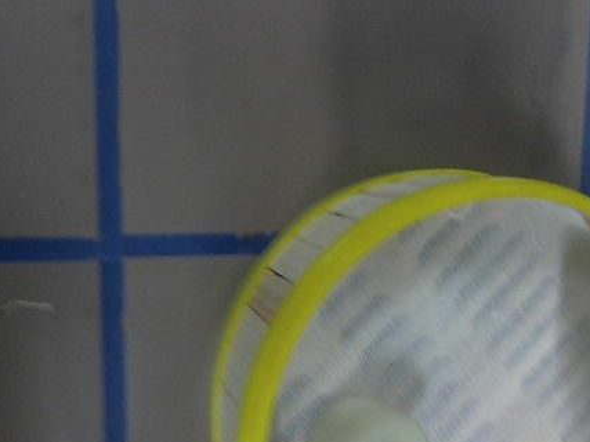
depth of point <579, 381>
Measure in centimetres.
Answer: Somewhere near 31.7 centimetres.
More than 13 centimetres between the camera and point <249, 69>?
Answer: Yep
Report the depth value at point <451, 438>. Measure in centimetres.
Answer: 29.7 centimetres.
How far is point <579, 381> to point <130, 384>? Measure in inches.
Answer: The distance is about 8.6 inches.
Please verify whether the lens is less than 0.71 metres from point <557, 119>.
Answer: Yep
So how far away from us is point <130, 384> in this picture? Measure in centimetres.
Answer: I'd estimate 27.8 centimetres.
